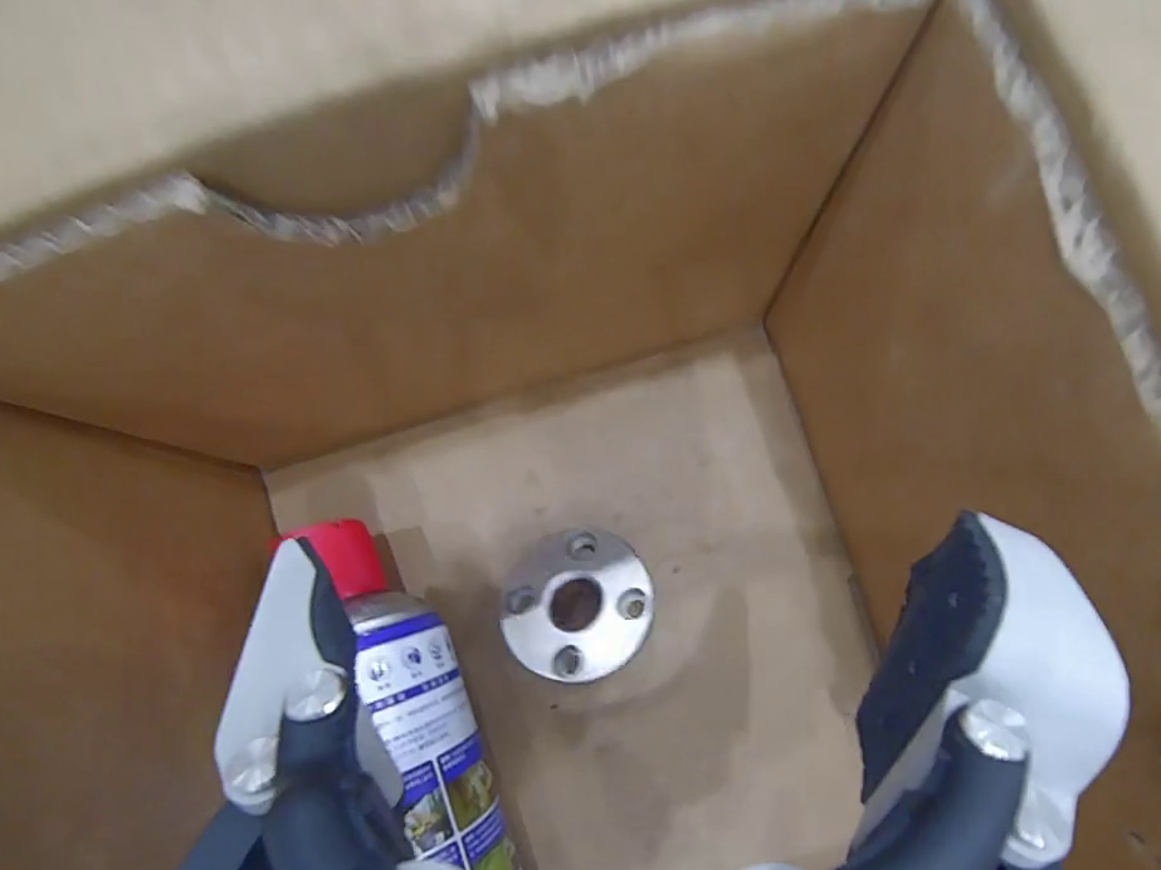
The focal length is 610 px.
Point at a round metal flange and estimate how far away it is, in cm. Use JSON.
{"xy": [580, 596], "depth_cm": 23.4}
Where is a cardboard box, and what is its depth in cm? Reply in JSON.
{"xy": [760, 274], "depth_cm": 19.1}
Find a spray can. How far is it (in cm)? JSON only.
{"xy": [408, 675], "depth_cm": 18.0}
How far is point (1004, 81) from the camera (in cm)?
9.8
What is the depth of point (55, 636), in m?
0.130
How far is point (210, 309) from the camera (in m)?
0.127
